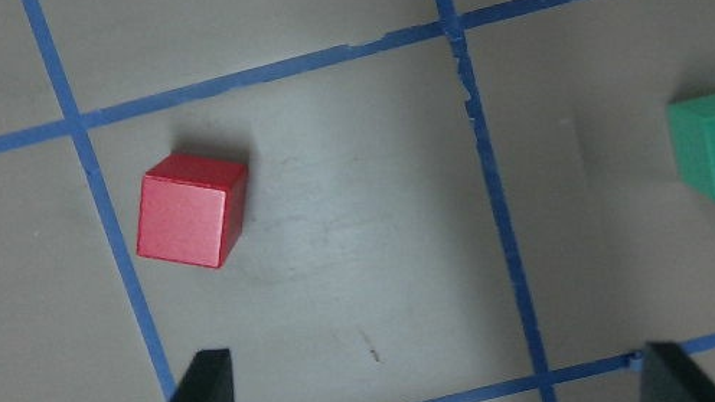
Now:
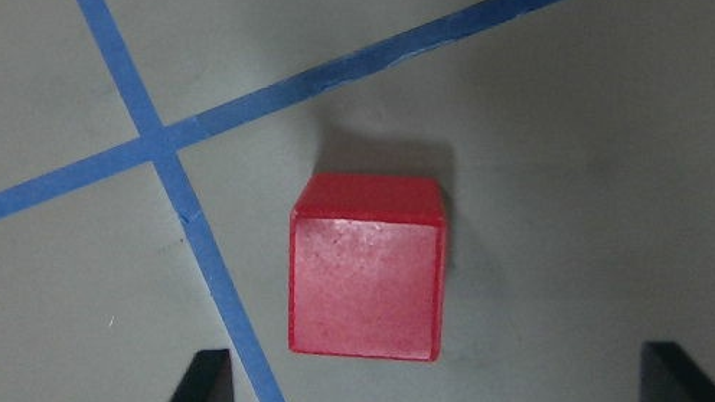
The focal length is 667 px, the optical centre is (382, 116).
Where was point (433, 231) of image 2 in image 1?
[223, 194]
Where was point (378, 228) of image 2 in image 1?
[192, 189]
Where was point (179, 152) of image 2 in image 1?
[88, 130]
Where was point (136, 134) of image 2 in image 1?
[62, 117]
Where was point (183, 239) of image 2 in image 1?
[86, 185]
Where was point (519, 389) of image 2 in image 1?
[289, 300]
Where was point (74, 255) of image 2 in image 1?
[15, 188]
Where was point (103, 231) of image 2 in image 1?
[35, 174]
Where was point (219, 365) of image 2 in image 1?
on the gripper
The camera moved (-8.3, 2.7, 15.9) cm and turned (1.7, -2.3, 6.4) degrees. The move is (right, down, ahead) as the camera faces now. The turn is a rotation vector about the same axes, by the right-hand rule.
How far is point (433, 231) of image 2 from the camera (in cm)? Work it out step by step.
Same point in image 1: (223, 194)
Lens distortion: small
With the camera's turn undone = (223, 194) rotated by (-1.7, 2.3, -6.4) degrees = (261, 229)
Parallax in x = 261 - 433 = -172 px
Pixels from centre = 261 - 382 = -121 px
Depth = (focal length · move right - pixels from centre · move ahead) / parallax = (667 · (-8.3) - (-121) · 15.9) / (-172) = (-5536.1 - (-1923.9)) / (-172) = -3612.2 / (-172) = 21.0 cm
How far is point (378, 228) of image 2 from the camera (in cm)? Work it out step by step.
Same point in image 1: (192, 189)
Lens distortion: small
With the camera's turn undone = (192, 189) rotated by (-1.7, 2.3, -6.4) degrees = (230, 227)
Parallax in x = 230 - 378 = -148 px
Pixels from centre = 230 - 382 = -152 px
Depth = (focal length · move right - pixels from centre · move ahead) / parallax = (667 · (-8.3) - (-152) · 15.9) / (-148) = (-5536.1 - (-2416.8)) / (-148) = -3119.3 / (-148) = 21.1 cm
